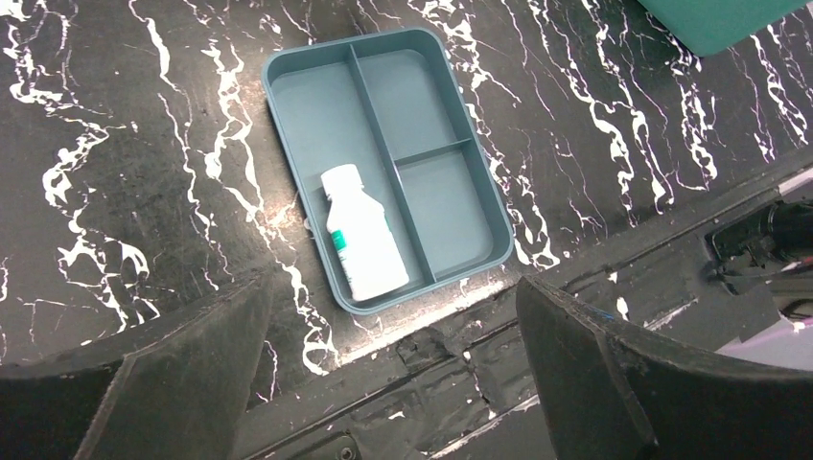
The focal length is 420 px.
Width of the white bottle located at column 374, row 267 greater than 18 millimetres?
Yes.

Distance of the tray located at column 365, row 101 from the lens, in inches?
13.9 inches.

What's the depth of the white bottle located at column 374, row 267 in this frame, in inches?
12.0 inches.

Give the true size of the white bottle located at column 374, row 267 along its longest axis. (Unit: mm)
101 millimetres.

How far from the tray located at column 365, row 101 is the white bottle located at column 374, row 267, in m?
0.146 metres.

